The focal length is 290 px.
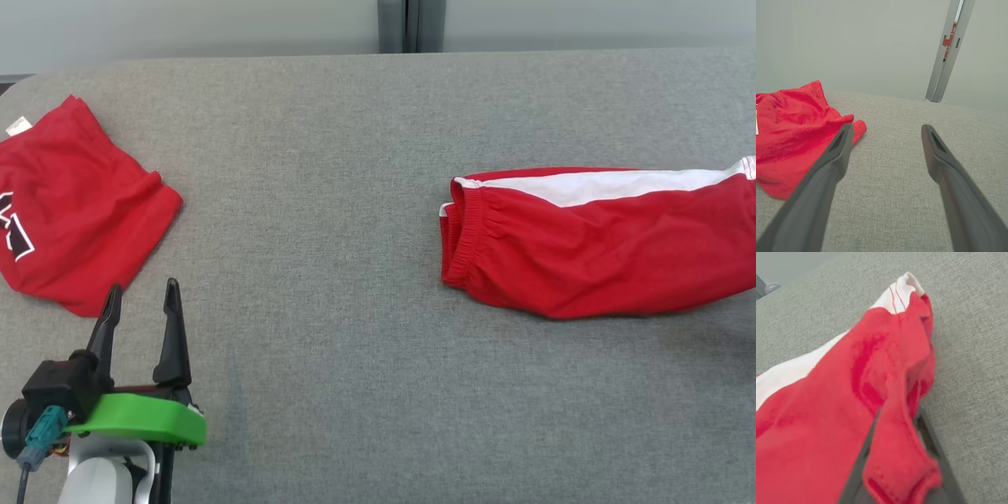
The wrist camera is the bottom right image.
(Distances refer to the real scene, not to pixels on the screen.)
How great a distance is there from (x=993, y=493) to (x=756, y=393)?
163 millimetres

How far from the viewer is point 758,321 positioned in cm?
30.5

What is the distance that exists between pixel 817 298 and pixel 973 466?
0.21m

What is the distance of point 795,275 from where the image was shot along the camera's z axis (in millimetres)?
631

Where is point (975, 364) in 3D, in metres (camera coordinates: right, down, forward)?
(0.055, -0.008, 0.169)

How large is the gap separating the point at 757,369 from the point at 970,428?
185 millimetres

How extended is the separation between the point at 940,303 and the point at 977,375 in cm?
6.9

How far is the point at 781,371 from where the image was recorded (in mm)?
204

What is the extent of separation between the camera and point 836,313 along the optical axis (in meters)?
0.25

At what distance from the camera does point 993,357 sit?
16.7 centimetres

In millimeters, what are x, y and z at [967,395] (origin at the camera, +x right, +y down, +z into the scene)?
(48, 10, 160)

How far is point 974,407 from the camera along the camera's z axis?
0.15 meters

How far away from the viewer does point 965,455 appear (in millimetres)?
143

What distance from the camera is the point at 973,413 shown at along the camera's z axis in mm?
153

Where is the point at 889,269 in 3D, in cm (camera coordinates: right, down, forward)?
(0.7, -9.5, 25.8)

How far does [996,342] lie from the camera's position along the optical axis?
0.17 m
